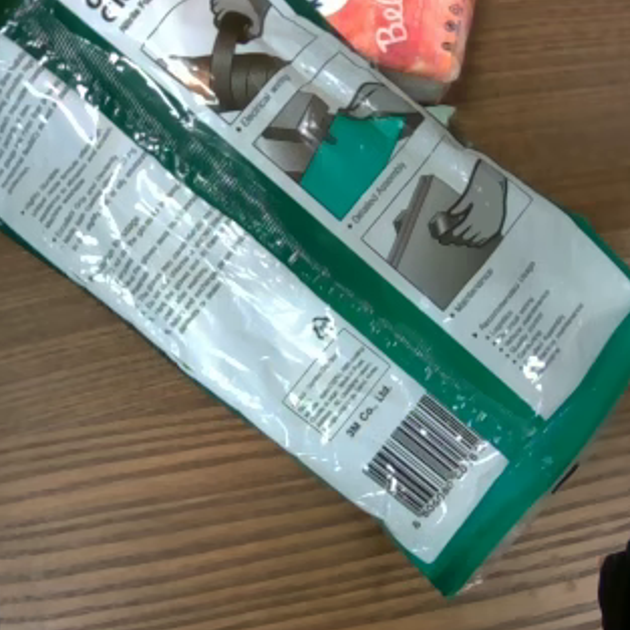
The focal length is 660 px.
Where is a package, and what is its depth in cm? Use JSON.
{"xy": [411, 317], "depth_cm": 22.5}
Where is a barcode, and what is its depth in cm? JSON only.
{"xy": [423, 457], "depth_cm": 23.2}
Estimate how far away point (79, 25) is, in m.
0.21
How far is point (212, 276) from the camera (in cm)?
22.0
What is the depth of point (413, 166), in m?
0.22
